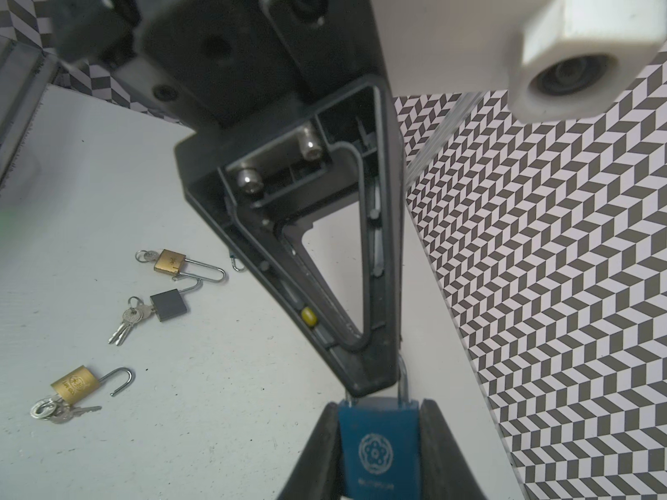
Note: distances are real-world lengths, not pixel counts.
[request] Pixel x=599, y=458 from pixel x=540, y=92, distance? Roughly is fine. Tell me briefly.
[reply] ~23 inches
[request] How far does pixel x=599, y=458 lie from the point of view of this shot? Roughly is fine. Answer in a sentence.
[reply] I'd estimate 15 inches.
[request] Can you tell how far pixel x=232, y=214 is from the camera? Roughly is fine. Tell me briefly.
[reply] About 4 inches from the camera.
[request] Which of pixel x=586, y=104 and pixel x=479, y=277 is at the front, depth-wise? Answer in a sentence.
[reply] Pixel x=586, y=104 is closest.
[request] Need depth of pixel x=516, y=157 from the camera. Roughly is fine. Answer in a sentence.
[reply] Its depth is about 22 inches.
[request] Give the depth of pixel x=416, y=76 relative to the camera. Roughly is fine. Answer in a sentence.
[reply] That's 4 inches.
[request] How far does pixel x=540, y=92 lie from the point of view of this shot? Roughly is fine. Tell me briefly.
[reply] 3 inches or so.
